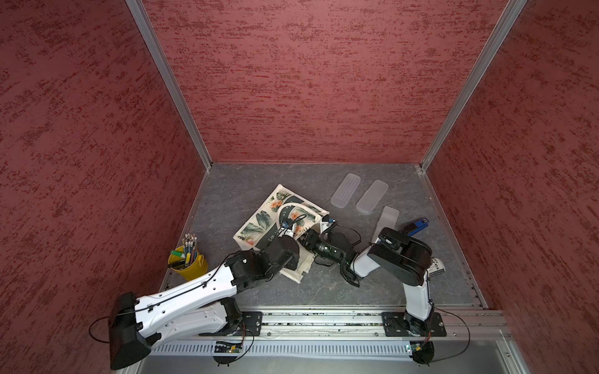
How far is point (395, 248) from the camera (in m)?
0.588
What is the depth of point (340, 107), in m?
0.994
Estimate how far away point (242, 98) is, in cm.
96.7
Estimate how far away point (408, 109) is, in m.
1.008
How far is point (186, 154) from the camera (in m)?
1.054
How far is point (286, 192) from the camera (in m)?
0.949
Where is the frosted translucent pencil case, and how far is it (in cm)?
(369, 201), 107.6 cm
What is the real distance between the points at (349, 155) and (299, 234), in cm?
62.1
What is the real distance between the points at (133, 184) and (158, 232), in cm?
22.1
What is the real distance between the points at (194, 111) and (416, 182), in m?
1.128
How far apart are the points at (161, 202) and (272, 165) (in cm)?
54.5
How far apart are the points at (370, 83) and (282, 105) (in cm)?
37.7
